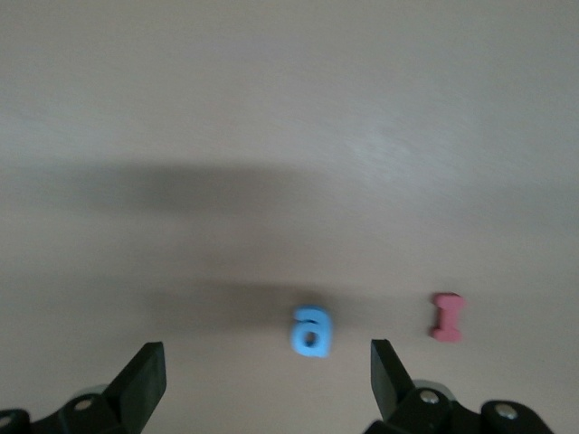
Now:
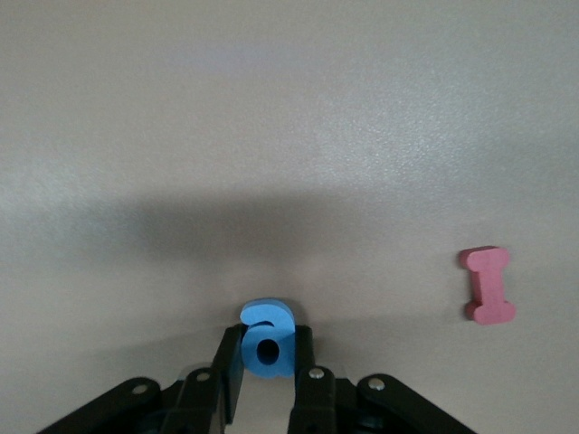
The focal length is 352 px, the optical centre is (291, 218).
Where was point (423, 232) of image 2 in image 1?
[415, 277]
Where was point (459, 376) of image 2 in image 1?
[418, 371]
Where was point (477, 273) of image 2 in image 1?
[442, 309]
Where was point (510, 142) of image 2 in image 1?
[481, 231]
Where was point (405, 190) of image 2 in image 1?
[410, 249]
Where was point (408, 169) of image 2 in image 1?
[414, 236]
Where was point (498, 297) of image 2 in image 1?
[452, 326]
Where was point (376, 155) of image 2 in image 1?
[396, 224]
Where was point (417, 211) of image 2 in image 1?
[414, 263]
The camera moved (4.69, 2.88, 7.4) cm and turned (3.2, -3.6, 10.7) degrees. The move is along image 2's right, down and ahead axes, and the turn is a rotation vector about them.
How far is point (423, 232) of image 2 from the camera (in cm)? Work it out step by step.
Same point in image 1: (415, 277)
Lens distortion: small
With the camera's turn undone = (415, 277) rotated by (-3.2, 3.6, -10.7) degrees = (453, 272)
Parallax in y = 272 - 232 = 40 px
Pixels from centre = 272 - 218 = 54 px
Depth = (focal length × move down - pixels from centre × move ahead) / parallax = (352 × 2.88 - 54 × 7.4) / 40 = (1013.76 - 399.6) / 40 = 614.16 / 40 = 15.4 cm
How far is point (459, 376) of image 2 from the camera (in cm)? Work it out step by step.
Same point in image 1: (418, 371)
Lens distortion: small
With the camera's turn undone = (418, 371) rotated by (-3.2, 3.6, -10.7) degrees = (477, 369)
Parallax in x = 477 - 459 = 18 px
Pixels from centre = 477 - 291 = 186 px
Depth = (focal length × move right - pixels from centre × move ahead) / parallax = (352 × 4.69 - 186 × 7.4) / 18 = (1650.88 - 1376.4) / 18 = 274.48 / 18 = 15.2 cm
